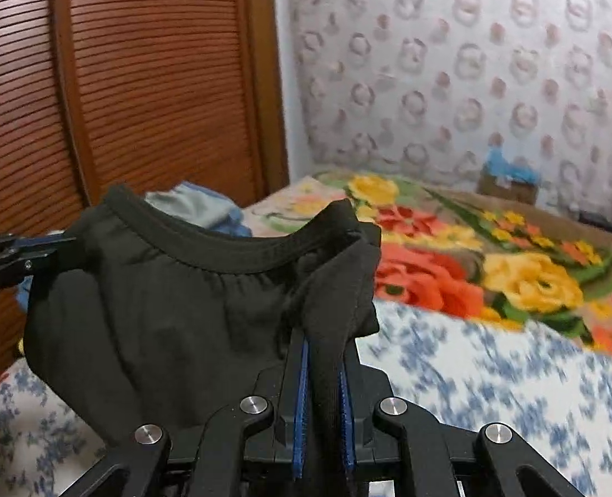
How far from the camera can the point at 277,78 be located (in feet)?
6.679

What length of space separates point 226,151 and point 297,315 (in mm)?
1166

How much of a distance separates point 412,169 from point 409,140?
183mm

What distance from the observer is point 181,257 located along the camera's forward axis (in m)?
0.183

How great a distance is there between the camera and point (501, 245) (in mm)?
948

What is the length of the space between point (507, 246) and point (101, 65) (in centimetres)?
128.7

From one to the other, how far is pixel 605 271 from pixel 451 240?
543mm

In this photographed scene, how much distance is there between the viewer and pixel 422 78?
1680mm

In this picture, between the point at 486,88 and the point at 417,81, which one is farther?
the point at 417,81

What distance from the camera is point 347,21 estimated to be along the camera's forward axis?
1.705m

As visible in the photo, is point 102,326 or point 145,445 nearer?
point 145,445

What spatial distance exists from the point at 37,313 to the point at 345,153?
2.157 metres

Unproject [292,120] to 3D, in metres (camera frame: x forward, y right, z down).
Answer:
(2.237, -0.098, -0.874)

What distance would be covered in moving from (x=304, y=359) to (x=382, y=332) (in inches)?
9.92

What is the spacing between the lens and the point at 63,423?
9.77 inches

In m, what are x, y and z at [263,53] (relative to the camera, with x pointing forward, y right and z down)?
(1.819, -0.266, -1.177)

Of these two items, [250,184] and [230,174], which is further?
[250,184]

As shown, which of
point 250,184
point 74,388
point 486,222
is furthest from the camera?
point 250,184

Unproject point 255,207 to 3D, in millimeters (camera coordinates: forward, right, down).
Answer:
(1210, -181, -144)

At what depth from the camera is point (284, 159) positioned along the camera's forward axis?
91.59 inches

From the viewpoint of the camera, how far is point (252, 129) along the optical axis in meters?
1.287

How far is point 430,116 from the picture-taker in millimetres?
1769

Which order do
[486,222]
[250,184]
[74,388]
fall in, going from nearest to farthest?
1. [74,388]
2. [486,222]
3. [250,184]
